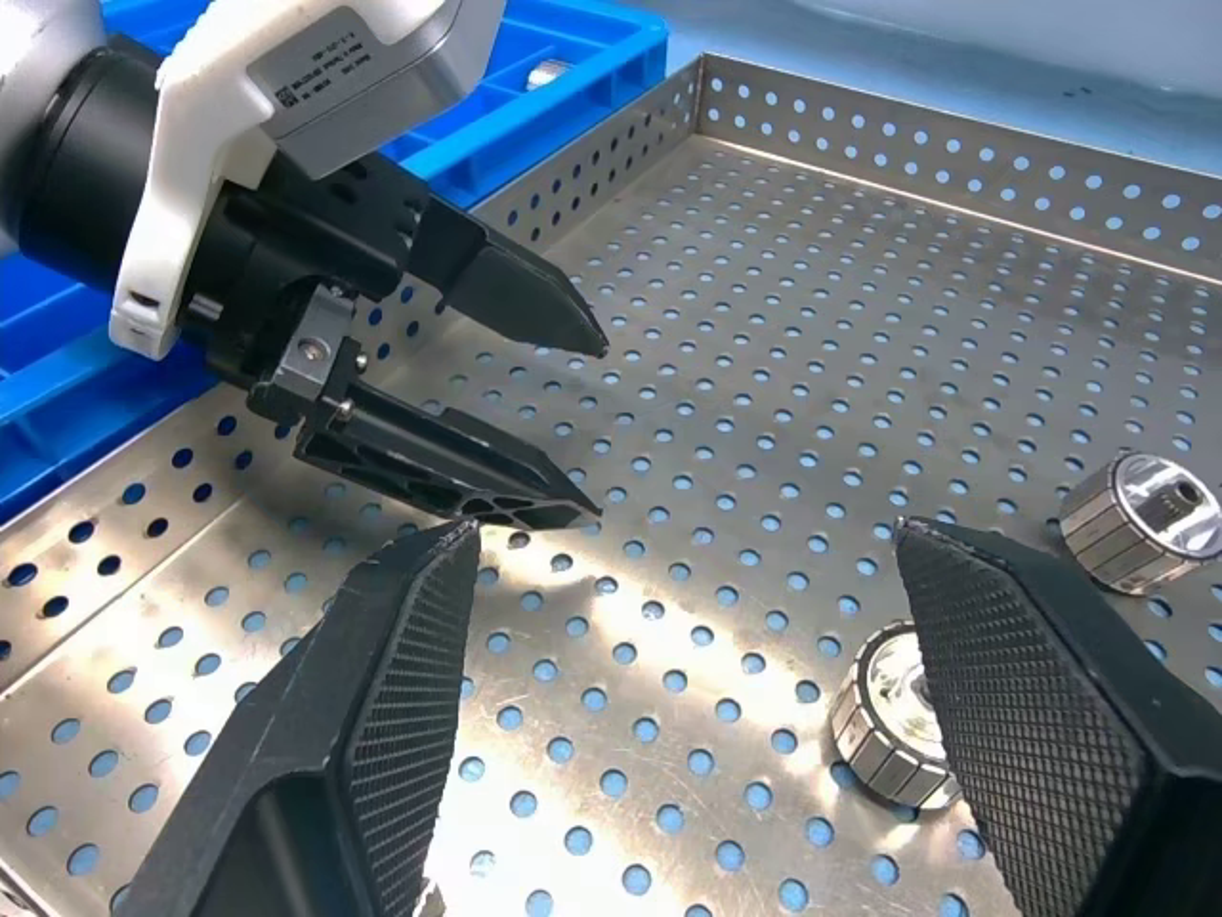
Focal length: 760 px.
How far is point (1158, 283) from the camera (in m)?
0.333
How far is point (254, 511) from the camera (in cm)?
23.2
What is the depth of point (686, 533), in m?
0.231
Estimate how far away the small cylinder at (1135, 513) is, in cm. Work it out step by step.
True size ~ 3.5 cm
Endpoints: (1104, 467), (1177, 576)
Size in the image = sqrt((1177 - 1104)**2 + (576 - 467)**2) = 131 px
Distance from the camera = focal length * true size / size in the image = 760 * 3.5 / 131 = 20.3 cm
